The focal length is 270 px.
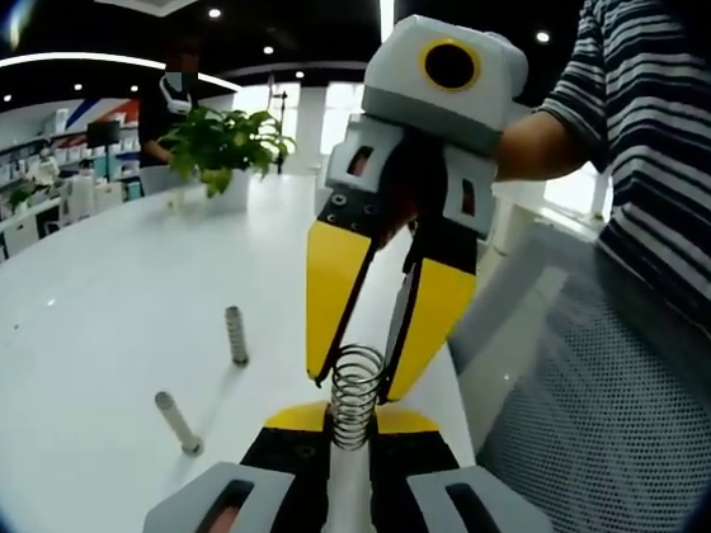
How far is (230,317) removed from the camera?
0.639ft

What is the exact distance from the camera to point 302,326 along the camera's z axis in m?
0.280

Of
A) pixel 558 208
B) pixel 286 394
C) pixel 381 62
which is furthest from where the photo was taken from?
pixel 558 208

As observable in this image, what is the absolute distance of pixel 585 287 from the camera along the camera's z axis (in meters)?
0.172

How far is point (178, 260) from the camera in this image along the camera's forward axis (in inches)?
15.56

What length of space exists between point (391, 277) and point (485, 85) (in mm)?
337

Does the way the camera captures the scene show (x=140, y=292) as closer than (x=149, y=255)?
Yes

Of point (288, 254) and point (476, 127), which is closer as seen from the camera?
point (476, 127)

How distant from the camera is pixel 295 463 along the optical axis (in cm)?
6.1

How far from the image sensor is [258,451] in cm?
6.5

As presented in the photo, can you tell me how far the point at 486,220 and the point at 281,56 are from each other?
16.680 ft

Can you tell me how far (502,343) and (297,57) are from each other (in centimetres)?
498.0

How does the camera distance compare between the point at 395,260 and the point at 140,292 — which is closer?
the point at 140,292

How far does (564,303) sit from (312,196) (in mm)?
1000

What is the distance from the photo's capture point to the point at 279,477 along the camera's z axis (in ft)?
0.174

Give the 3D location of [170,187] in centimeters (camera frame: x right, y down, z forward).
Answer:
(-89.0, -39.4, 103.9)

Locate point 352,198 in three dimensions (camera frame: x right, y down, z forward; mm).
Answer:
(-1, -26, 100)

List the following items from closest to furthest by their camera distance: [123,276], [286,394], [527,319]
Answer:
1. [286,394]
2. [527,319]
3. [123,276]

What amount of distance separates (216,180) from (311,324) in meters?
0.699

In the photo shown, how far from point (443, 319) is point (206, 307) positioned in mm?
296

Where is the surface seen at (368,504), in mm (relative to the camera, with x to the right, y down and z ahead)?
(8, 144, 115)

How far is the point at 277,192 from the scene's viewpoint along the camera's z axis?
1090 mm

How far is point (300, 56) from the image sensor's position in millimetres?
3451
